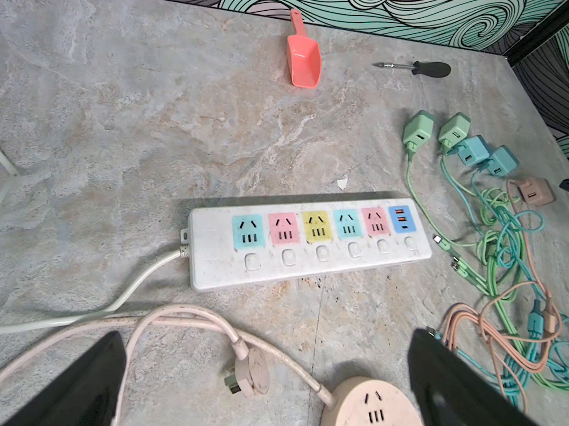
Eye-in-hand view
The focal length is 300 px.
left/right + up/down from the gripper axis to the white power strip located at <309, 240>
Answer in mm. 51 right / 132 down
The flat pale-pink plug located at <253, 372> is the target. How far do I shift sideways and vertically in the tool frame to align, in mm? 10 left / 182 down
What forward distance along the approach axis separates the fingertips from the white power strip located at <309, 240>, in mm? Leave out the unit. 211
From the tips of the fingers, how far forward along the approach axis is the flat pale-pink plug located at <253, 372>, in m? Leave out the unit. 0.103
